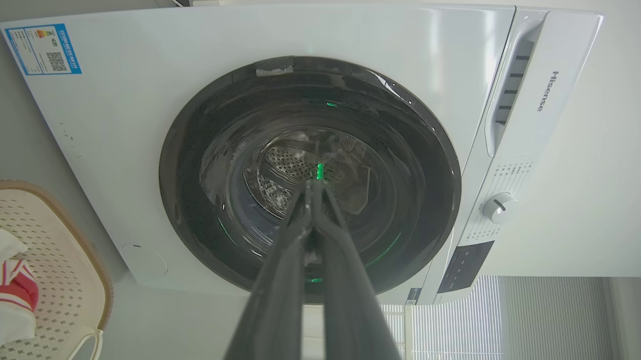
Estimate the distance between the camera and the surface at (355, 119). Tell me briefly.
37.4 centimeters or so.
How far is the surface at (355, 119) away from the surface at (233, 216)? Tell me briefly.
Around 30.3 centimeters.
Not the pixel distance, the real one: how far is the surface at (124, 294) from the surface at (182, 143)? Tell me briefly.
The distance is about 54.4 centimeters.
